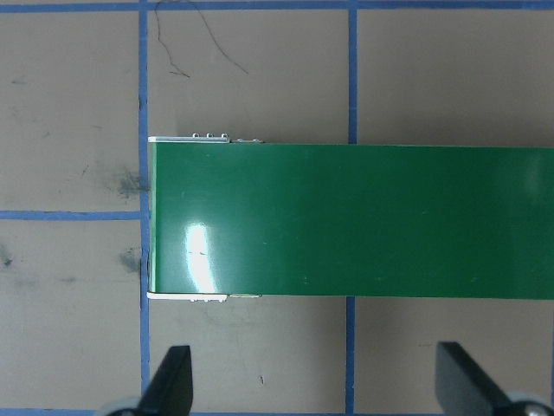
The actual distance between the spot at x=137, y=326 and the spot at x=178, y=44 is close to 333 mm.
When the spot at x=55, y=64 and the spot at x=468, y=290 are compared by distance to the camera, the closer is the spot at x=468, y=290.
Of the spot at x=532, y=185 and the spot at x=178, y=44, the one with the larger depth is the spot at x=178, y=44.
